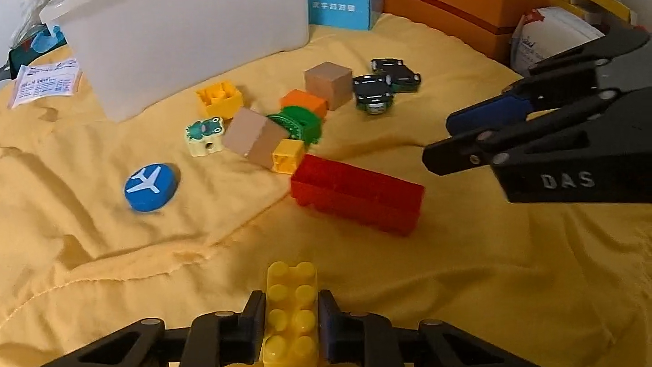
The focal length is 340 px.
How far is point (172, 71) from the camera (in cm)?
28.9
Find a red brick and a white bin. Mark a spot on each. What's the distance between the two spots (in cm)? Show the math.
Red brick: at (357, 194), depth ≈ 17.9 cm
White bin: at (183, 20), depth ≈ 25.5 cm
Difference in the image plane ≈ 21.6 cm
Depth difference = 25.5 − 17.9 = 7.6 cm
Total distance = √(difference in the image plane² + depth difference²) = √(21.6² + 7.6²) = 22.9 cm
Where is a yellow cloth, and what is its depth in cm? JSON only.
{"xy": [66, 255], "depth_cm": 18.6}
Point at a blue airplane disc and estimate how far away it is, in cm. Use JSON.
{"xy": [151, 188], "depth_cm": 22.0}
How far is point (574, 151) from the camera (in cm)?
7.7
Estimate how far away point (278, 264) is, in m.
0.15
